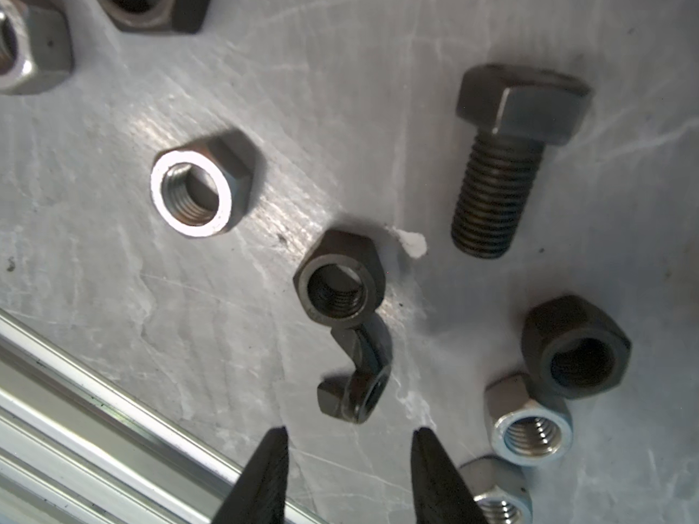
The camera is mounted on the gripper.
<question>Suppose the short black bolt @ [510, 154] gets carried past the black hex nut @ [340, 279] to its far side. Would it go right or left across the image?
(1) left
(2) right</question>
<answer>1</answer>
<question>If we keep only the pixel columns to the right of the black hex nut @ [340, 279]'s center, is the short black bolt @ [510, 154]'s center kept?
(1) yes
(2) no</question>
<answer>1</answer>
